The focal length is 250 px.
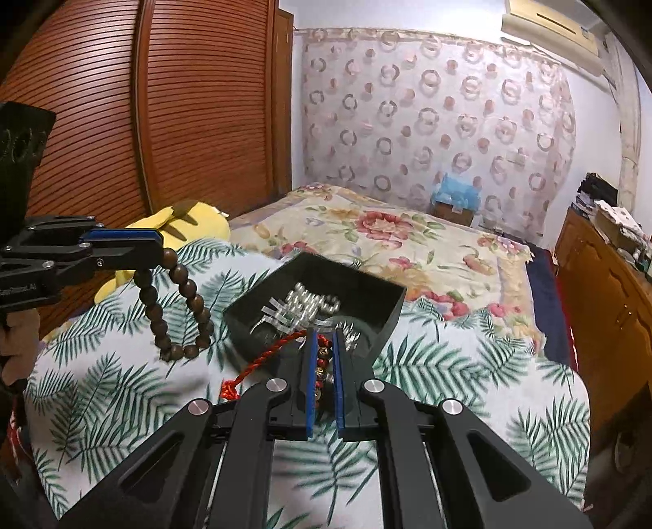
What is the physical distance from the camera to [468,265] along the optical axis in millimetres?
888

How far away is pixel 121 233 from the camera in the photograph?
115 millimetres

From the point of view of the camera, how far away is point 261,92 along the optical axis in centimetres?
98.5

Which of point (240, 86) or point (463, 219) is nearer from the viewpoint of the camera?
point (240, 86)

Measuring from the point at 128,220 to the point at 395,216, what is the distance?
3.886ft

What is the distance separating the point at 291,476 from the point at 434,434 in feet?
0.476

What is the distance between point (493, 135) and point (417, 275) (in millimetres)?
1462

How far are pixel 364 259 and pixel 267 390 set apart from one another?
834 mm

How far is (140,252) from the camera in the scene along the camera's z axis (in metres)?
0.113

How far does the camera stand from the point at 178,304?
29.3 centimetres

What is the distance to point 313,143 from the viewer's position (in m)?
2.044

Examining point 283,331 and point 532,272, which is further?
point 532,272

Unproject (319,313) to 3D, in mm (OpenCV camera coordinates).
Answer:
(-6, 43, 280)

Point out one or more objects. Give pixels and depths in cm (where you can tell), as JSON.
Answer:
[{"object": "red braided cord bracelet", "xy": [265, 354]}, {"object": "black open box", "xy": [366, 293], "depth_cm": 26.3}, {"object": "slatted wooden door", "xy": [162, 101], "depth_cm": 59.1}]

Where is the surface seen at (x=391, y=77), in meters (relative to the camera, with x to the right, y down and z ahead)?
(0.509, -1.511, 1.433)

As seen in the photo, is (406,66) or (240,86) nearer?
(240,86)

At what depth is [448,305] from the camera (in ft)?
2.215

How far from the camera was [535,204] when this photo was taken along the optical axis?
1.349 metres
